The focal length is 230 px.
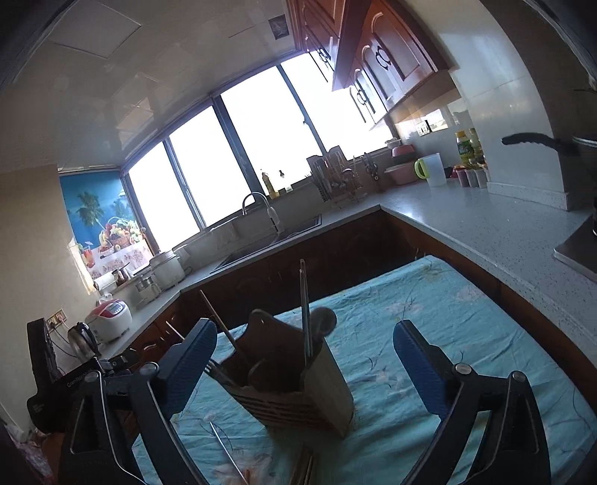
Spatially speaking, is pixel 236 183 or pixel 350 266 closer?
pixel 350 266

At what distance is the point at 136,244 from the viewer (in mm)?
1903

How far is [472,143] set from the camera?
0.76 m

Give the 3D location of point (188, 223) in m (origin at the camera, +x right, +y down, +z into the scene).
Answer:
(-1.141, -0.321, 2.064)

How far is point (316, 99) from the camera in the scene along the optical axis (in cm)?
165.4

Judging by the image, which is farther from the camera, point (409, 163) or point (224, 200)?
point (224, 200)

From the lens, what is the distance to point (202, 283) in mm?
1408

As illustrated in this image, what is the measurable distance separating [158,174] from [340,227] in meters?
1.96

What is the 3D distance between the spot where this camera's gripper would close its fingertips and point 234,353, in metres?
0.22

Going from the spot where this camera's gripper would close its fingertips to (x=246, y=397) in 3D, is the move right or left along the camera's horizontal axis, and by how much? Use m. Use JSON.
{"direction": "left", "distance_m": 0.076}

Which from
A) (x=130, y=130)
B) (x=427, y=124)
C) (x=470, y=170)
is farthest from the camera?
(x=130, y=130)

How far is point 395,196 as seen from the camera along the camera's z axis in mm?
1179

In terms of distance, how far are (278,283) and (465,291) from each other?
3.641ft

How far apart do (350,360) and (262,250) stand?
42.50 inches

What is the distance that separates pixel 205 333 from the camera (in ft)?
0.32

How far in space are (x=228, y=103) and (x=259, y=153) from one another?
62.3cm

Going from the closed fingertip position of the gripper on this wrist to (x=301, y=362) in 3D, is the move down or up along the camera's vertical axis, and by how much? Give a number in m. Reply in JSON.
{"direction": "down", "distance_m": 0.090}

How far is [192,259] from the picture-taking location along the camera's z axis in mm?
1959

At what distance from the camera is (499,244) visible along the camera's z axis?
1.115 feet

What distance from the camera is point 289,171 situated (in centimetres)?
184.7

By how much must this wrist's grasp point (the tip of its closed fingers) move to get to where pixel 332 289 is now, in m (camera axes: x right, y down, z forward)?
(0.171, 0.164, 1.225)

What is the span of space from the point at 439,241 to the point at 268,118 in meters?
1.79

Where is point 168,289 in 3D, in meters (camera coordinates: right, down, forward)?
(-1.128, 0.277, 1.668)

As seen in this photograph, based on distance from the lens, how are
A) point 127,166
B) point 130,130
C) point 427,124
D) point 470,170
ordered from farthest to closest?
1. point 127,166
2. point 130,130
3. point 427,124
4. point 470,170

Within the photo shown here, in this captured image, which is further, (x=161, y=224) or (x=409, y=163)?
(x=161, y=224)

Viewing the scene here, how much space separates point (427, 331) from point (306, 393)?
248 millimetres

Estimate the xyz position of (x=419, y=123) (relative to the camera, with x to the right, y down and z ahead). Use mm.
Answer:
(786, -899, 1227)
